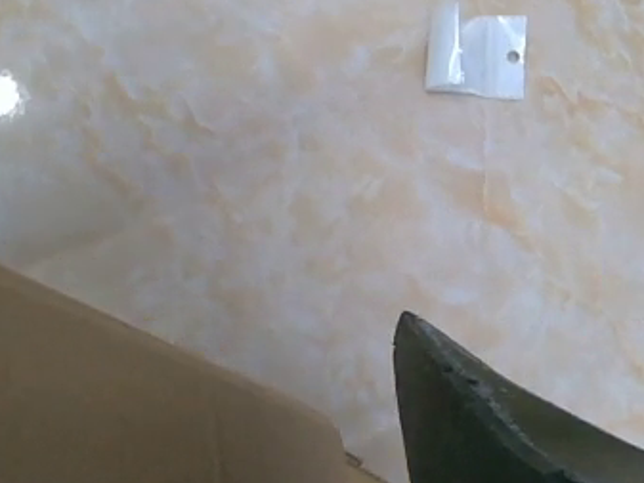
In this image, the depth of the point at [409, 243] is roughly 43.8 centimetres.
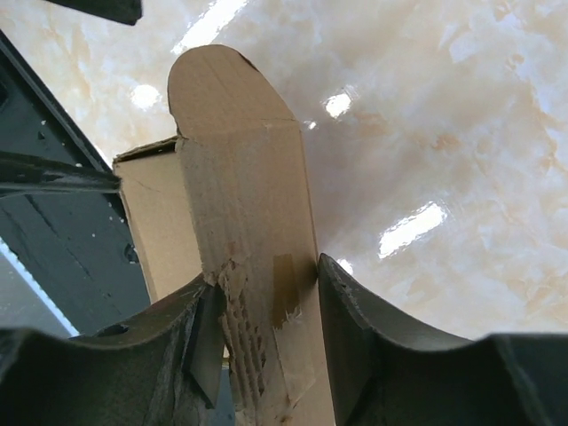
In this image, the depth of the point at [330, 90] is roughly 22.6 centimetres.
